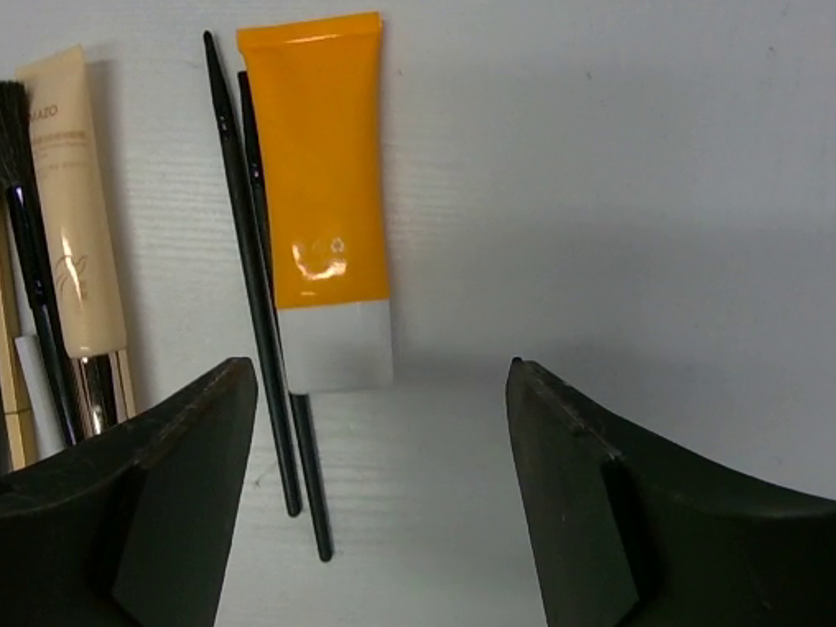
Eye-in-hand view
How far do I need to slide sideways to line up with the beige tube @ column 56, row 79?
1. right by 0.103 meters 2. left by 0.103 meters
2
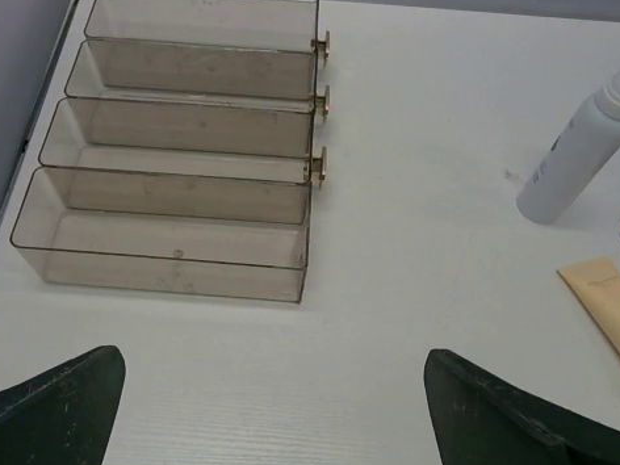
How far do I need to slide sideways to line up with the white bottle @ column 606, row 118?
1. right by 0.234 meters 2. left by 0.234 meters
1
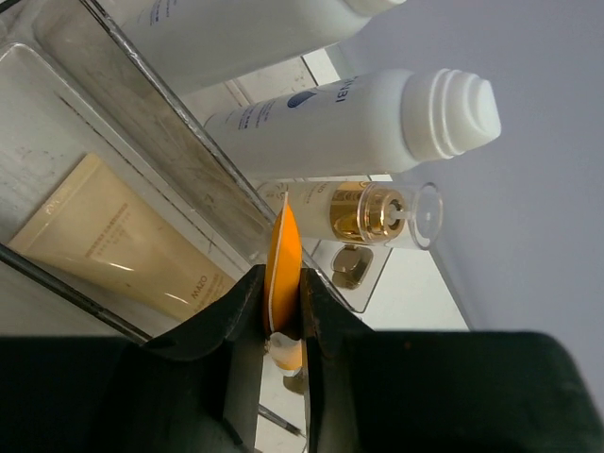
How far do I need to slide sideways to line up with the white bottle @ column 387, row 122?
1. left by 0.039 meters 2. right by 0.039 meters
2
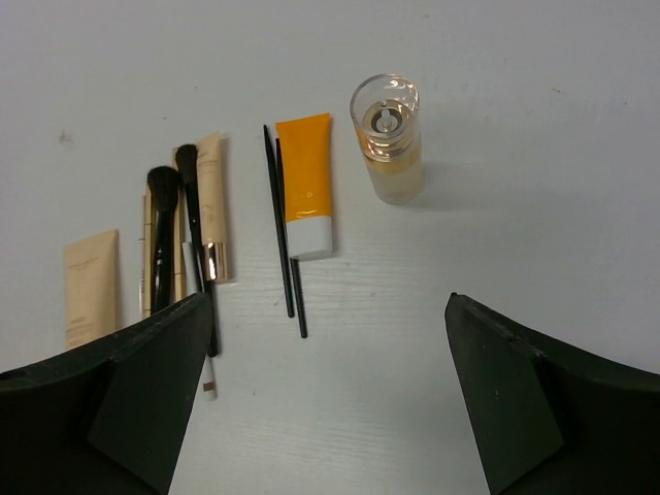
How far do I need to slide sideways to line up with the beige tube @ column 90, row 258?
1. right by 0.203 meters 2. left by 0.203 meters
2
